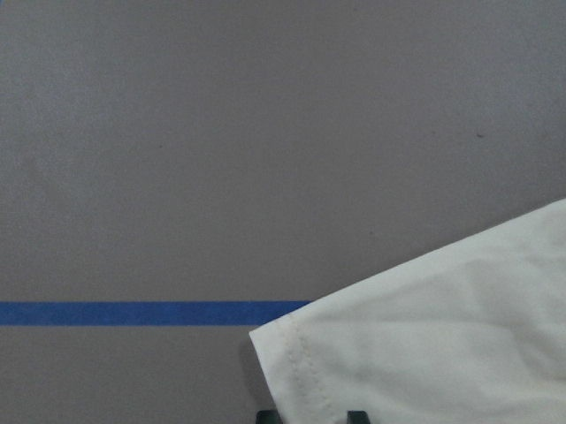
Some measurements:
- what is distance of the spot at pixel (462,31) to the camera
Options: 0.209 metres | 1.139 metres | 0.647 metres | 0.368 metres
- 0.209 metres
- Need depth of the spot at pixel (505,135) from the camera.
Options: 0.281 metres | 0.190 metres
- 0.190 metres
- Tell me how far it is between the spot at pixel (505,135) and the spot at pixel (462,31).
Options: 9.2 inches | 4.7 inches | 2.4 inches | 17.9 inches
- 2.4 inches
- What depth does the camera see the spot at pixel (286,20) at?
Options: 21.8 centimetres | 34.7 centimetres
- 21.8 centimetres
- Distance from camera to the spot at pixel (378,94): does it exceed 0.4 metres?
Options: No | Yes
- No
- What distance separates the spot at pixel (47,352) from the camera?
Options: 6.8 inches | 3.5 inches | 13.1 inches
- 6.8 inches
